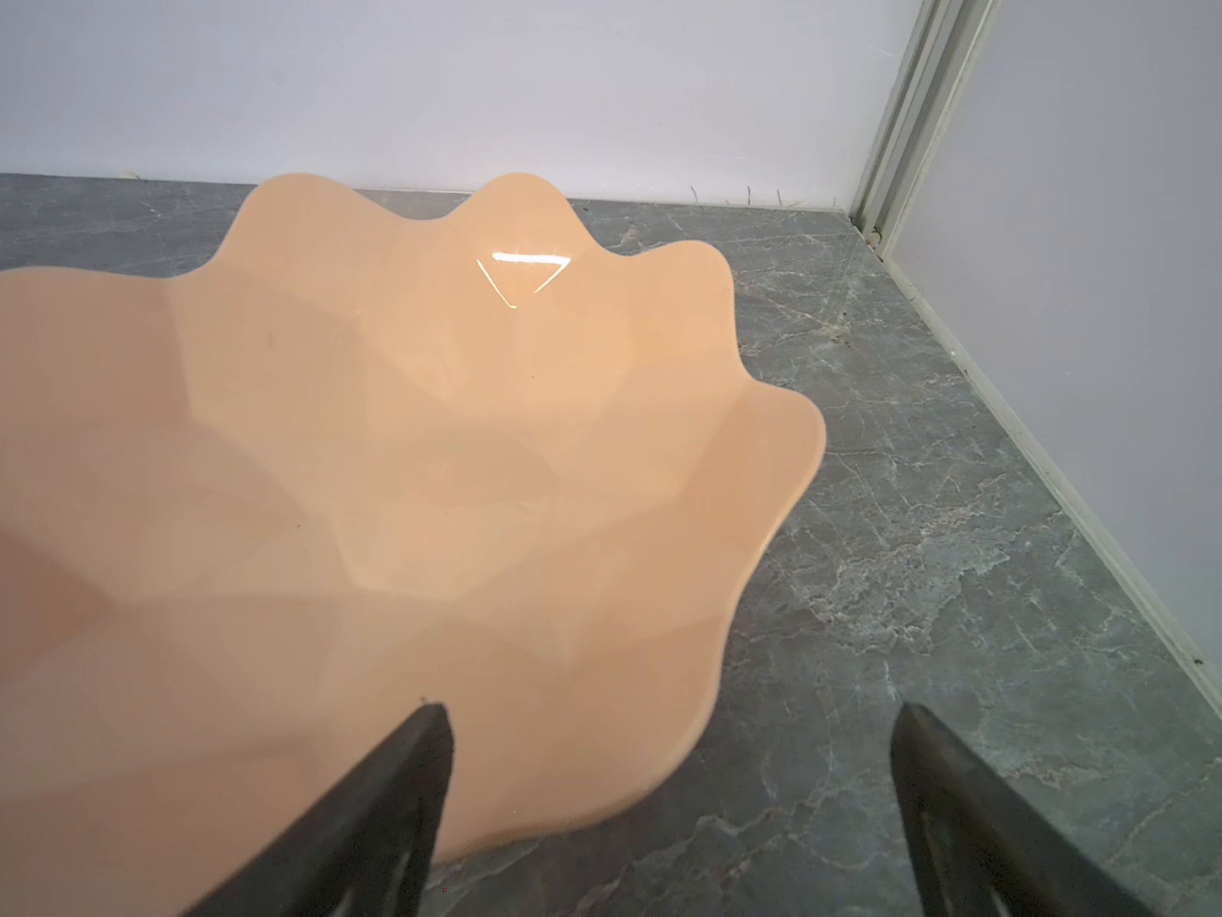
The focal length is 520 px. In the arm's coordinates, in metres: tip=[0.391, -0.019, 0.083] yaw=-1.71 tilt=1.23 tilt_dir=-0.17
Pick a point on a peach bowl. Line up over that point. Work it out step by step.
Peach bowl: pixel (373, 469)
Spot straight below the gripper: (642, 819)
Offset right in the image ≈ -0.106 m
Offset up in the image ≈ 0.100 m
Image right, in the arm's axes = (cos(yaw), sin(yaw)) = (cos(-1.71), sin(-1.71)) = (-0.139, -0.990)
Image up, in the arm's axes = (-sin(yaw), cos(yaw)) = (0.990, -0.139)
Move = offset right * image right + offset up * image up = -0.106 * (-0.139, -0.990) + 0.100 * (0.990, -0.139) = (0.114, 0.091) m
Target = tip + move = (0.391, -0.019) + (0.114, 0.091) = (0.505, 0.072) m
Length of the move = sqrt(0.114^2 + 0.091^2) = 0.146 m
Lined up before the move (within 0.02 m)? 0.146 >= 0.02, so no
